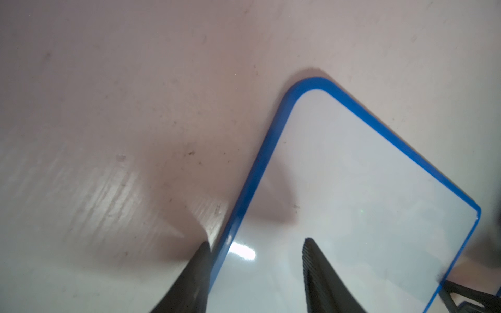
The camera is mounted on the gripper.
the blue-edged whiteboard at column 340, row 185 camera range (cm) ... 11.7
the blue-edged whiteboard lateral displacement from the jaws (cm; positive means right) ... 6.0
